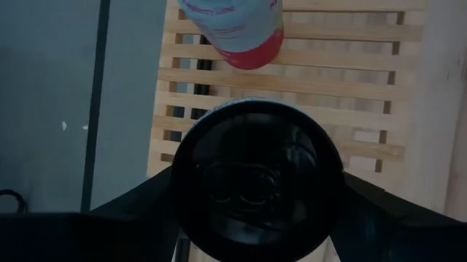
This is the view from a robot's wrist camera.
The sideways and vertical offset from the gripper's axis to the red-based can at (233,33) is one centimetre to the left and six centimetres up.
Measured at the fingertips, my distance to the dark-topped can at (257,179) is three centimetres.
